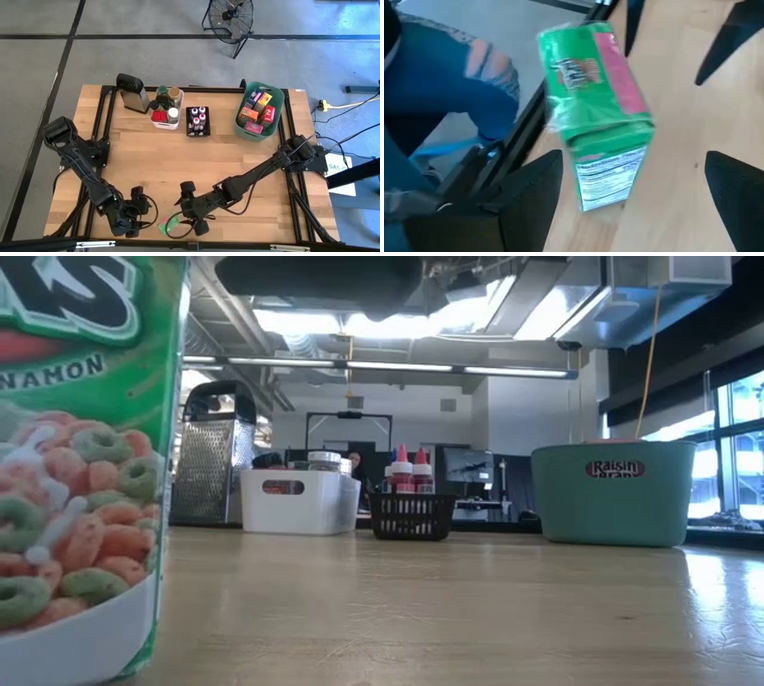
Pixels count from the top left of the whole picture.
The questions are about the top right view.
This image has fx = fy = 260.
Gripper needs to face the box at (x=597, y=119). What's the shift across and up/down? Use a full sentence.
In the plane normal to the approach direction, the tool must move to align with the box at (x=597, y=119) by 1.7 centimeters to the left and 1.6 centimeters up.
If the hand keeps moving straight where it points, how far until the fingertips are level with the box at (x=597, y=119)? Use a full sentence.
In the gripper's forward direction, the gap from the tips to the box at (x=597, y=119) measures 0.8 centimeters.
